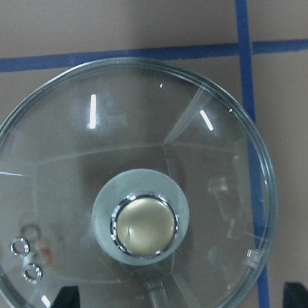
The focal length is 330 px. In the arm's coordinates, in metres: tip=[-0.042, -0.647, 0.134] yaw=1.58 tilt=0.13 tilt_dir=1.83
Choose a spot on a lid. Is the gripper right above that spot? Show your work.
Lid: pixel (64, 143)
Going straight down, the gripper lands at: (159, 250)
Gap right in the picture ≈ -0.067 m
Gap up in the picture ≈ 0.075 m
Picture right, in the arm's axes = (cos(yaw), sin(yaw)) = (cos(1.58), sin(1.58)) = (-0.009, 1.000)
Picture up, in the arm's axes = (-sin(yaw), cos(yaw)) = (-1.000, -0.009)
Move = gap right · picture right + gap up · picture up = -0.067 · (-0.009, 1.000) + 0.075 · (-1.000, -0.009) = (-0.074, -0.068) m
New position = tip + move = (-0.042, -0.647) + (-0.074, -0.068) = (-0.116, -0.715) m
Length of the move = √((-0.074)² + (-0.068)²) = 0.100 m
Lined up (within 0.02 m)? 0.100 ≥ 0.02, so no
